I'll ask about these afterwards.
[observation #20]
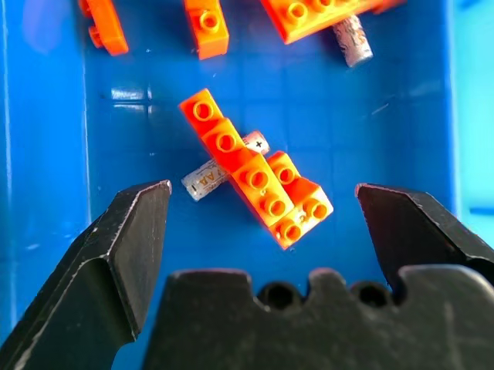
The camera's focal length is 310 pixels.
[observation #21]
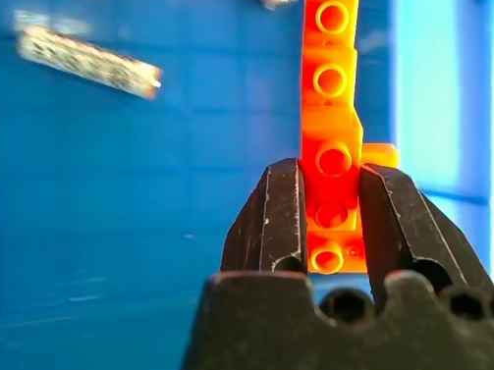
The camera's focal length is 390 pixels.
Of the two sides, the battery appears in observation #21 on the left.
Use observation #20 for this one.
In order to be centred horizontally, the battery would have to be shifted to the left.
